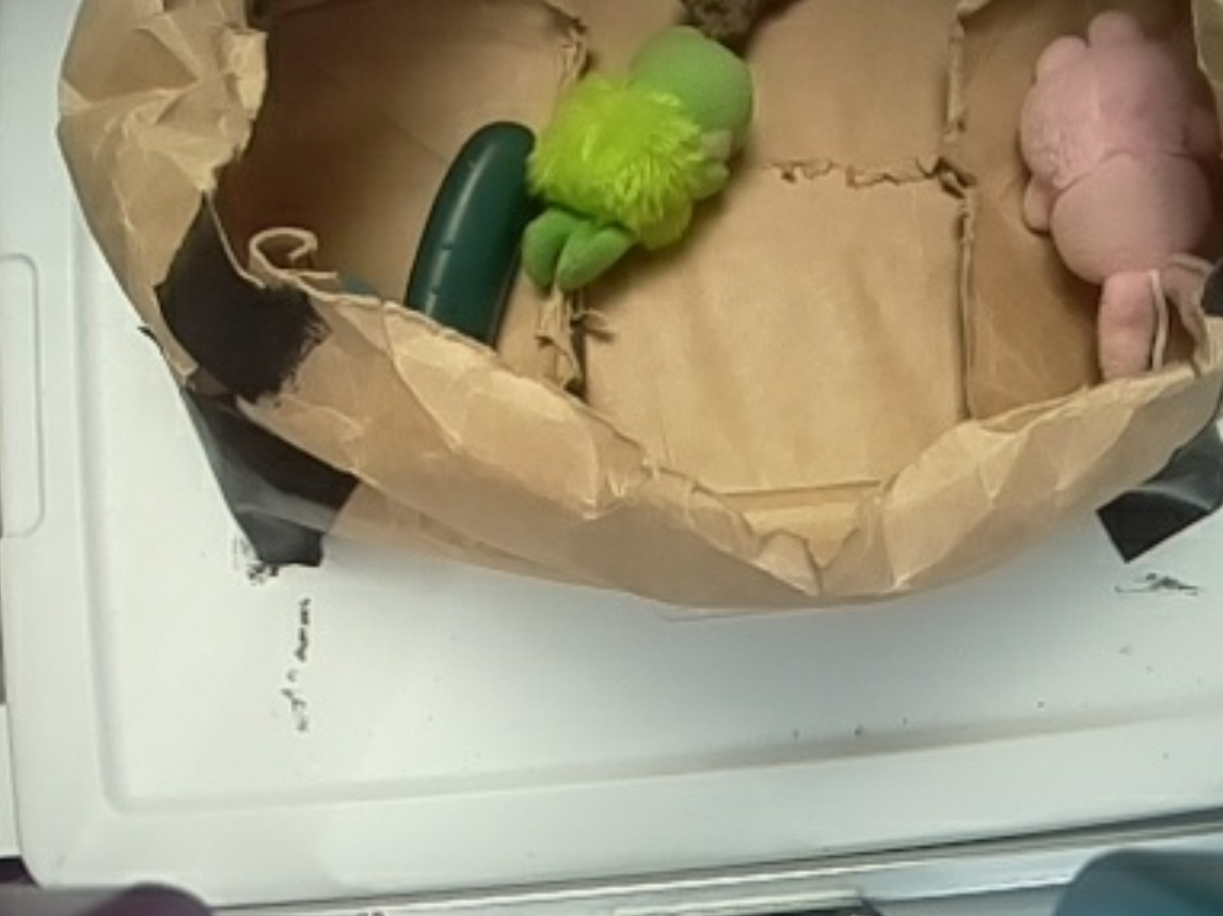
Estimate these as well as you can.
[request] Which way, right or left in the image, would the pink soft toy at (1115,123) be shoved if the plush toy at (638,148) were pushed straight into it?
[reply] Right.
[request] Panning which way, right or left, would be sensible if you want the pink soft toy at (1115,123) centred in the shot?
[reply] Right.
